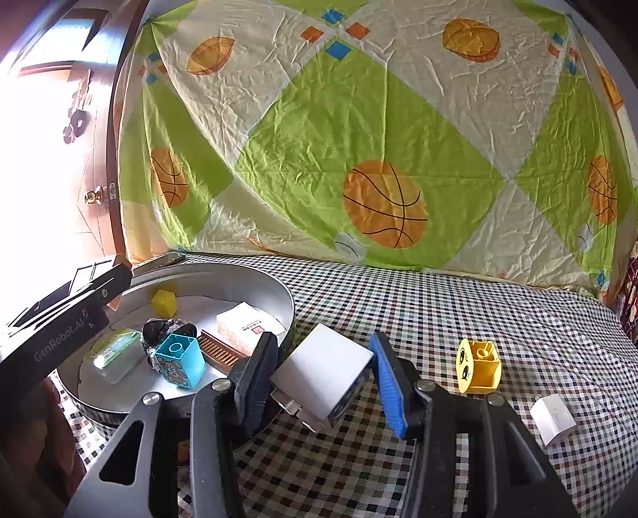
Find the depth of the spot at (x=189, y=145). Roughly 45.9 centimeters
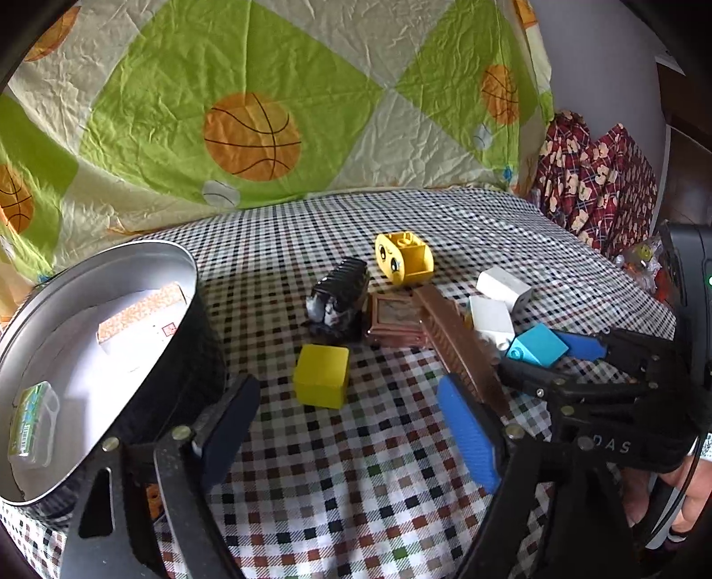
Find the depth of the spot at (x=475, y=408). Roughly 8.4 centimeters
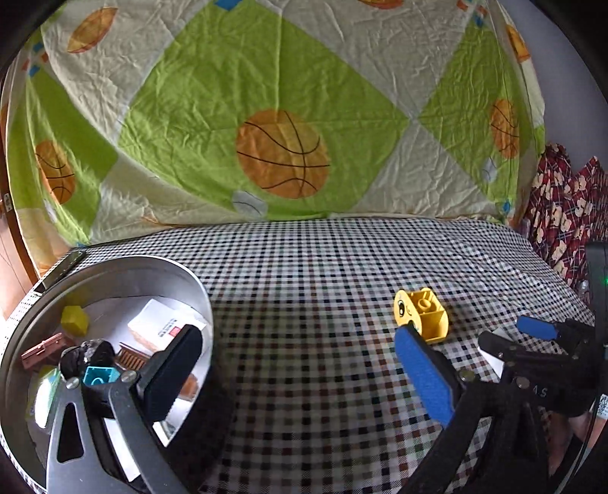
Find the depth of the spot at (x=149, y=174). Roughly 34.8 centimeters
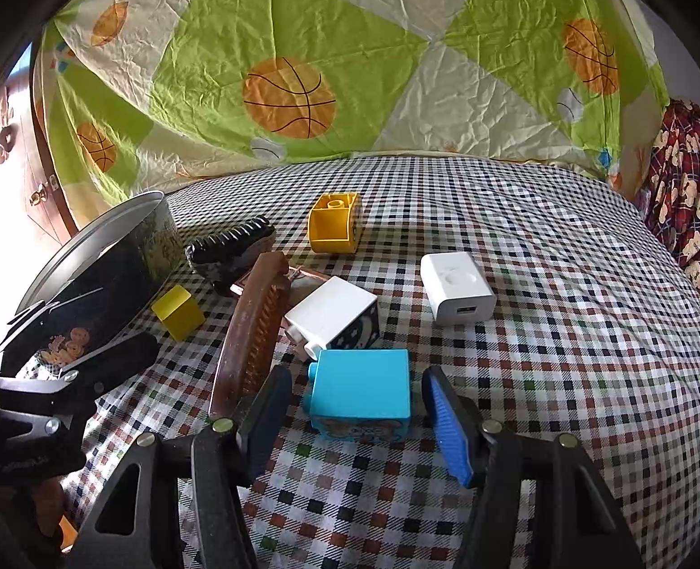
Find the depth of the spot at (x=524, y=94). Roughly 30.6 centimeters
